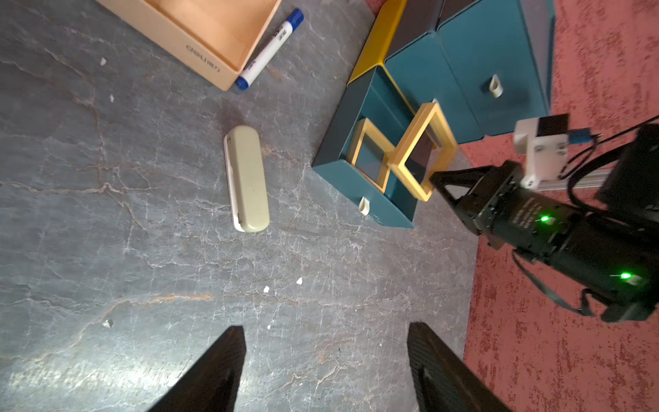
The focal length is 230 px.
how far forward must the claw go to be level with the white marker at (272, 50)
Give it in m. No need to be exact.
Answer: ~0.28 m
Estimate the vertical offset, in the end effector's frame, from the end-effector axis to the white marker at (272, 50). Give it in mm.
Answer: up by 118 mm
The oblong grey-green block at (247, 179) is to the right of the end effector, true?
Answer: no
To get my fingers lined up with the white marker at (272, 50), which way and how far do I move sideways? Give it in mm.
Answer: left by 68 mm
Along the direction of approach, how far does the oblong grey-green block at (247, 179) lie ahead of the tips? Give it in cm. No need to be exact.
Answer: ~16 cm
